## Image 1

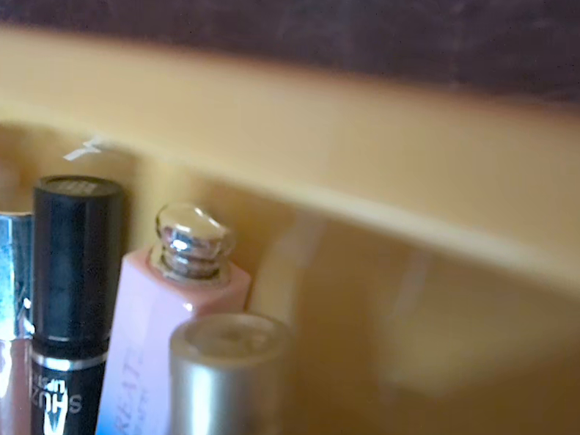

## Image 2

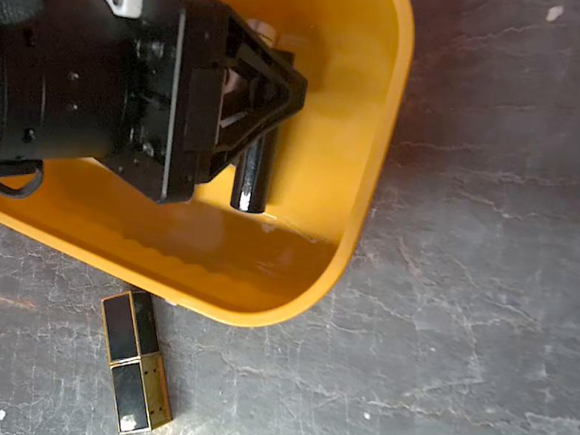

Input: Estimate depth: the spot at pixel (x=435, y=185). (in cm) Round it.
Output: 26 cm.
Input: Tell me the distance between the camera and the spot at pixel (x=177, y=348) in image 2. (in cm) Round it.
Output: 29 cm.
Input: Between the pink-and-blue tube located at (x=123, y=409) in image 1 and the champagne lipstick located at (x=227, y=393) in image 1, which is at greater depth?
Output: The pink-and-blue tube.
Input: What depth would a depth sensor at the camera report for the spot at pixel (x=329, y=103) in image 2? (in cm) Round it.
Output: 28 cm.
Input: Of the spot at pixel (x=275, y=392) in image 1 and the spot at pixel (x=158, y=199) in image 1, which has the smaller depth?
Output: The spot at pixel (x=275, y=392) in image 1.
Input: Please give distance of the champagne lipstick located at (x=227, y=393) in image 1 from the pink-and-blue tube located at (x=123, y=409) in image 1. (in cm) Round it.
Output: 4 cm.
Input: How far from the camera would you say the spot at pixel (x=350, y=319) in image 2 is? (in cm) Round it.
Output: 26 cm.
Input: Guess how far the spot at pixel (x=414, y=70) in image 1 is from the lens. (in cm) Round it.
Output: 9 cm.
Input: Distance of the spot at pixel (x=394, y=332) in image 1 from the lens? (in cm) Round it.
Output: 9 cm.
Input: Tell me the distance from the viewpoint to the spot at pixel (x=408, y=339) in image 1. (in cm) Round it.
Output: 9 cm.
